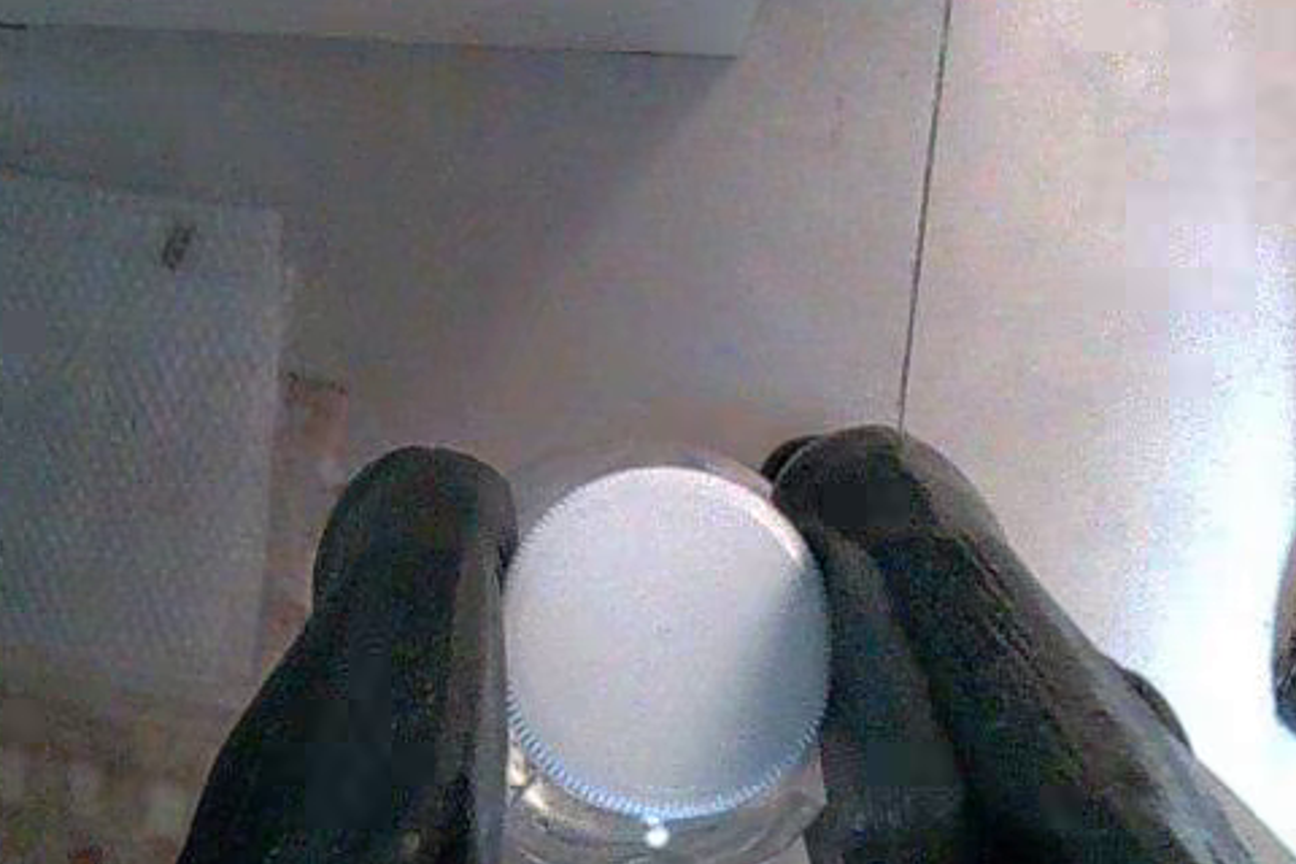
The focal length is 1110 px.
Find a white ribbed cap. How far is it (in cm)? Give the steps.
Position in the image: (662, 595)
Edges: (666, 468), (666, 819)
Span in the image = 819 - 468 = 351 px
Real span ≈ 2.8 cm
Depth = focal length * real span / span in the image = 1110 * 2.8 / 351 = 8.9 cm
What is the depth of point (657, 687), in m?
0.087
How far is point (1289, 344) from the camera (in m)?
0.595
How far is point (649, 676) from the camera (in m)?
0.087
